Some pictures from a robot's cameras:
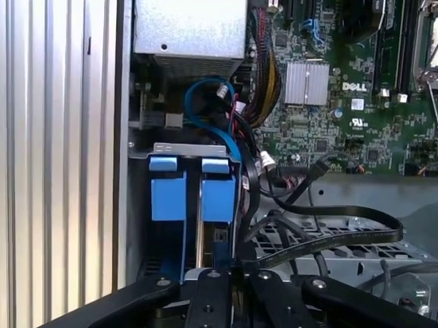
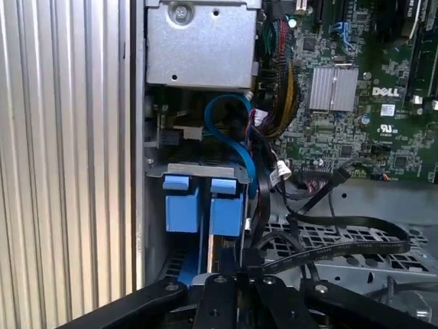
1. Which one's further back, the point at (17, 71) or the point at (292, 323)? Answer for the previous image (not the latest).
point at (17, 71)
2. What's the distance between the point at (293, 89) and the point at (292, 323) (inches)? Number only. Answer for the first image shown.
10.5
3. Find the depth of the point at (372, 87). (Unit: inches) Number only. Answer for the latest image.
12.1
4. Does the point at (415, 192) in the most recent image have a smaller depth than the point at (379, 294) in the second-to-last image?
No
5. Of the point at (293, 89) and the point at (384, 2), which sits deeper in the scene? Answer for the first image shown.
point at (293, 89)
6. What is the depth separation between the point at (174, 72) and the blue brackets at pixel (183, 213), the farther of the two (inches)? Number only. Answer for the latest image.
1.1
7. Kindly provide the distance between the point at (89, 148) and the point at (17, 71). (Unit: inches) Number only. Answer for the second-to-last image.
4.3
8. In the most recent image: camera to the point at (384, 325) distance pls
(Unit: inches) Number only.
3.3
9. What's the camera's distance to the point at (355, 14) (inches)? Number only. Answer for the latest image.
11.6
